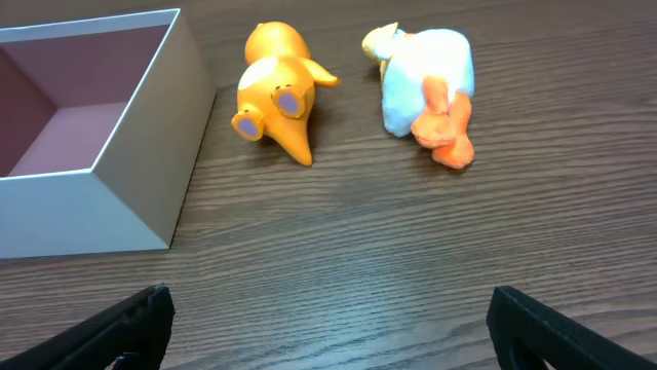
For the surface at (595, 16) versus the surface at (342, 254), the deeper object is the surface at (595, 16).
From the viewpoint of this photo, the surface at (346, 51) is 15 in away.
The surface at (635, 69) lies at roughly 12 in from the camera.
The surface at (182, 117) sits 11 in from the camera.
